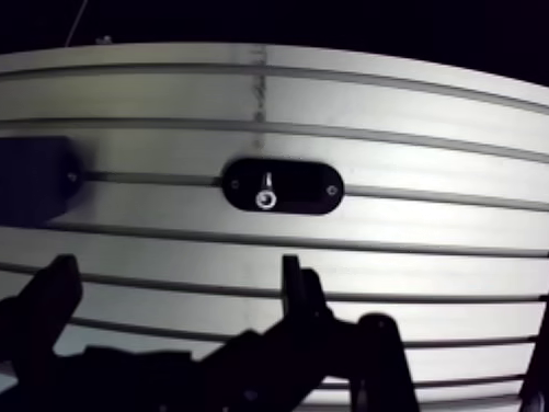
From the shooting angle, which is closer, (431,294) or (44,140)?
(44,140)

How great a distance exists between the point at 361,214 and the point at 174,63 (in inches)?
8.41

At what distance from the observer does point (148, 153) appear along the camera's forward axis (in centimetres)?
36.2

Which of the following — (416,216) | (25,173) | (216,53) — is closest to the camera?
(25,173)

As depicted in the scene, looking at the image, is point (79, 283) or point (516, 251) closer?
point (79, 283)

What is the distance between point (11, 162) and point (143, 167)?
11.9cm

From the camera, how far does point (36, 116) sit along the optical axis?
0.353 m

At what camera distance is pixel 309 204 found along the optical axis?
1.161ft

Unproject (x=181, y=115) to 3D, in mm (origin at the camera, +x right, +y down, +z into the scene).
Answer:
(-81, -80, 356)

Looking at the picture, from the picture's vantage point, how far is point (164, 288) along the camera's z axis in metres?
0.384

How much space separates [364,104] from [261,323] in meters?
0.222

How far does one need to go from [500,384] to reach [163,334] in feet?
1.252

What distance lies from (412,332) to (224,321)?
7.36 inches

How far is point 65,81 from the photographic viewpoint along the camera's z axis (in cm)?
34.9

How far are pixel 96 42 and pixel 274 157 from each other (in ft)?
0.658

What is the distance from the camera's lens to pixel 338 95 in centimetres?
35.6

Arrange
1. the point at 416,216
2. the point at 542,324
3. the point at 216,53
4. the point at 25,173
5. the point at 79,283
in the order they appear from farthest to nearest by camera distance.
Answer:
the point at 542,324
the point at 416,216
the point at 216,53
the point at 25,173
the point at 79,283

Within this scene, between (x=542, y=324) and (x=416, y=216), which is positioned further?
(x=542, y=324)

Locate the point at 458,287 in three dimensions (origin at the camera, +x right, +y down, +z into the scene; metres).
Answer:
(0.184, 0.080, 0.384)

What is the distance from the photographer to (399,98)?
1.169 feet

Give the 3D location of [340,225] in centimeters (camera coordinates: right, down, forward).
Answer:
(5.9, 1.7, 37.3)

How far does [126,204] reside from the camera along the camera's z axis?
1.208 feet

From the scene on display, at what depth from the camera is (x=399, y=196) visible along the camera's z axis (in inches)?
14.76
